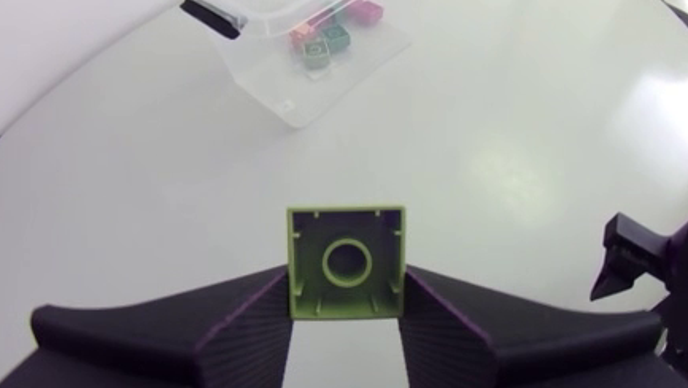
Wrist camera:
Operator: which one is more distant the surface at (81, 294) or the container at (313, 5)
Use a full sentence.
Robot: Ranking the surface at (81, 294) and the container at (313, 5) by depth, the farther comes out as the surface at (81, 294).
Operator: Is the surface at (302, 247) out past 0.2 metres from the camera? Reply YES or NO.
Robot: NO
